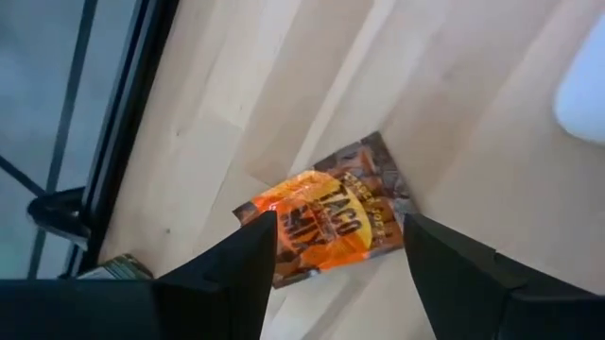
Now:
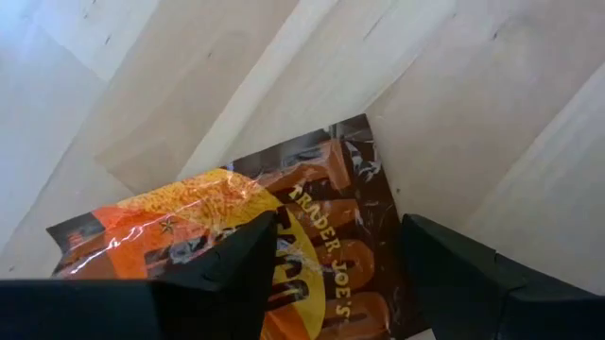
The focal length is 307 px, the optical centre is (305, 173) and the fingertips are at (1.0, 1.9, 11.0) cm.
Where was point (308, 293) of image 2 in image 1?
[361, 225]
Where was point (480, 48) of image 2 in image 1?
[435, 85]
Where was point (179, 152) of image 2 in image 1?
[287, 161]
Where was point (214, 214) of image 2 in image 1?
[308, 193]
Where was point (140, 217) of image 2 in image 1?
[273, 199]
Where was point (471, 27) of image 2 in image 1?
[429, 75]
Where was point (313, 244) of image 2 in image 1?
[360, 201]
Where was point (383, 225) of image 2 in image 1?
[397, 184]
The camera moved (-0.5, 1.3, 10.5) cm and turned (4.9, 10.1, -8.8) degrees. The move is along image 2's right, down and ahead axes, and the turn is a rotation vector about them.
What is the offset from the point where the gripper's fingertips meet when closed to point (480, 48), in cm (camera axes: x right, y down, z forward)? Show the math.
In image 1: (435, 85)
Lens distortion: small
Without the rotation = (435, 85) rotated by (-4.9, -10.1, 8.8) degrees = (382, 132)
Disparity in x = 382 - 480 = -98 px
Pixels from centre = 382 - 305 = 77 px
Depth = (focal length * move right - pixels from centre * move ahead) / disparity = (307 * (-0.5) - 77 * 10.5) / (-98) = (-153.5 - 808.5) / (-98) = -962 / (-98) = 9.8 cm
Right of the camera = (x - centre x) * depth / focal length = (480 - 305) * 9.8 / 307 = 5.6 cm
Down from the camera = (y - centre y) * depth / focal length = (48 - 173) * 9.8 / 307 = -4.0 cm
From the fingertips = (right, down, depth) - fingertips = (5.6, -4.0, 9.8) - (1.0, 1.9, 11.0) = (4.6, -5.9, -1.2) cm
Between the fingers? no
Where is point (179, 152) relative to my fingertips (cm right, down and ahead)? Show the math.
In image 1: (287, 161)
Lens distortion: small
Without the rotation = (287, 161) rotated by (-4.9, -10.1, 8.8) degrees = (232, 180)
Disparity in x = 232 - 179 = 53 px
Pixels from centre = 232 - 305 = -73 px
Depth = (focal length * move right - pixels from centre * move ahead) / disparity = (307 * (-0.5) - (-73) * 10.5) / 53 = (-153.5 - (-766.5)) / 53 = 613 / 53 = 11.6 cm
Right of the camera = (x - centre x) * depth / focal length = (179 - 305) * 11.6 / 307 = -4.8 cm
Down from the camera = (y - centre y) * depth / focal length = (152 - 173) * 11.6 / 307 = -0.8 cm
From the fingertips = (right, down, depth) - fingertips = (-4.8, -0.8, 11.6) - (1.0, 1.9, 11.0) = (-5.8, -2.7, 0.6) cm
Between the fingers? no
